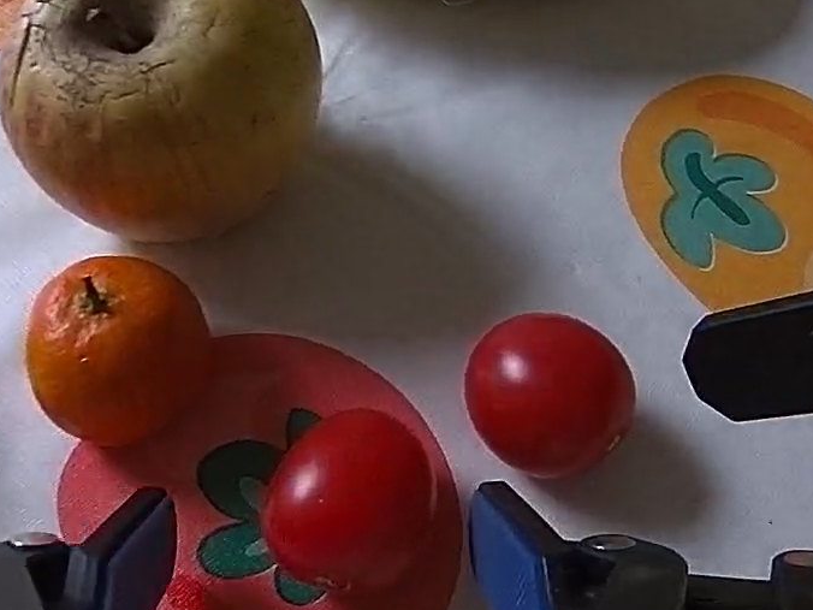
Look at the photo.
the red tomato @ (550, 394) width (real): 0.033 m
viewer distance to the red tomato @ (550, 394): 0.160 m
